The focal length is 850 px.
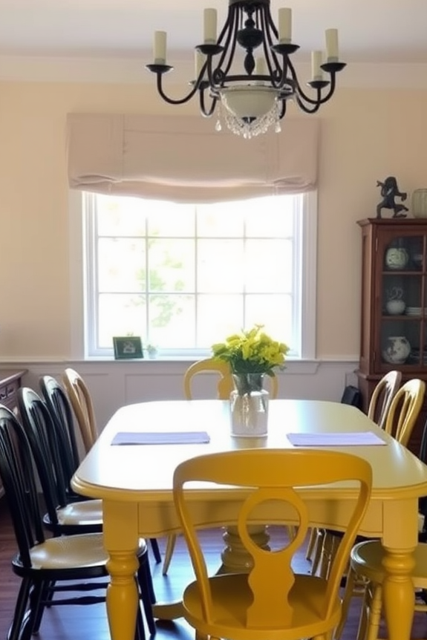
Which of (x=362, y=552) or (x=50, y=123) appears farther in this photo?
(x=50, y=123)

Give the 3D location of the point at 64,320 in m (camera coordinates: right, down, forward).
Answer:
(-0.89, 0.00, 5.14)

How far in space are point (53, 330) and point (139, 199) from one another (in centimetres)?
93

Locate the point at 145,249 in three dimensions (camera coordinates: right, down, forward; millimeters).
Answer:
(-413, -424, 5236)

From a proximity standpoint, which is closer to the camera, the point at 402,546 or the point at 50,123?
the point at 402,546

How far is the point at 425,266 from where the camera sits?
4.87m

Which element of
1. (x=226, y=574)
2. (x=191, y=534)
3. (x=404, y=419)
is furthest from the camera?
(x=404, y=419)

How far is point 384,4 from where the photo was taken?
390 cm

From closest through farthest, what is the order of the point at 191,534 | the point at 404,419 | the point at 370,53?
the point at 191,534, the point at 404,419, the point at 370,53

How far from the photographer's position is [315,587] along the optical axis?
2.42m

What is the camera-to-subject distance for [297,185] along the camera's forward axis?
5069 millimetres

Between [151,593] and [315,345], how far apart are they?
2360 mm

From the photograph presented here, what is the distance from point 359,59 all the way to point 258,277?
4.57ft

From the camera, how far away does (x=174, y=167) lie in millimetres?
5020

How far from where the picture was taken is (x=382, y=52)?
477 cm

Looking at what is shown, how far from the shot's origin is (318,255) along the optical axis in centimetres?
516

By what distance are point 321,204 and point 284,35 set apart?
8.51 ft

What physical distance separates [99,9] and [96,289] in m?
1.72

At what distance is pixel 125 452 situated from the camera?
2.78m

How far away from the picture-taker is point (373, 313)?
192 inches

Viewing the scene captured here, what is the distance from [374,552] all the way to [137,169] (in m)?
2.98

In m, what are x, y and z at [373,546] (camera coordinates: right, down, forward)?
(0.53, 0.75, 2.78)
